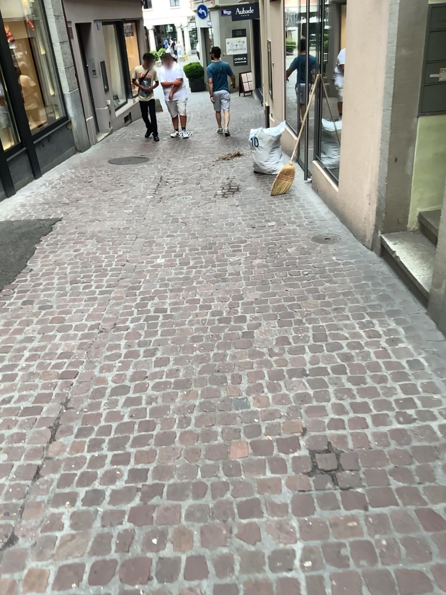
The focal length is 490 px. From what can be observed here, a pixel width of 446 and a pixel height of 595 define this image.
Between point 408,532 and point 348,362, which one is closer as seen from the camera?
point 408,532

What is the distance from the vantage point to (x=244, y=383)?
261cm

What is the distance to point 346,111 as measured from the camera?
14.4ft

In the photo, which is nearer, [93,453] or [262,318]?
[93,453]

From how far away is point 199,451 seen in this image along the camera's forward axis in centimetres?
219

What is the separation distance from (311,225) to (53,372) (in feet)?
9.72

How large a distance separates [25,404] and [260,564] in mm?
1523

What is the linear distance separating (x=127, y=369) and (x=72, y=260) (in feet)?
6.50

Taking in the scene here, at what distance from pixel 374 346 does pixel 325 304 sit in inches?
23.2

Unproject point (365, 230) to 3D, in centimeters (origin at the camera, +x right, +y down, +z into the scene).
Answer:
(120, -51, 414)

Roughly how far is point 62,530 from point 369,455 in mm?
1259

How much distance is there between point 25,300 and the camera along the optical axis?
3.80 m

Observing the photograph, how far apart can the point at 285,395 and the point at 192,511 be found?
2.62 feet

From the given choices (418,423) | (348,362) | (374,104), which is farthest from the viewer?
(374,104)

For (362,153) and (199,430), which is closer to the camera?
(199,430)

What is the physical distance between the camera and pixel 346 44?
13.8 ft

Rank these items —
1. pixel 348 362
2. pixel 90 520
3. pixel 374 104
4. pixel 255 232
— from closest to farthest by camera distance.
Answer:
pixel 90 520, pixel 348 362, pixel 374 104, pixel 255 232

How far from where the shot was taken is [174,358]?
290cm

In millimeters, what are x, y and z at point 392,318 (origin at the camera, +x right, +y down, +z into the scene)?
(1061, 170, 3068)

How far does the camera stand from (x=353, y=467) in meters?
2.02

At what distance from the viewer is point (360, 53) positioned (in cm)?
385

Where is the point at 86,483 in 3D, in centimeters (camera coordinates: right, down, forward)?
(-57, 81, 208)

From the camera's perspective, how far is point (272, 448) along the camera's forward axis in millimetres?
2156
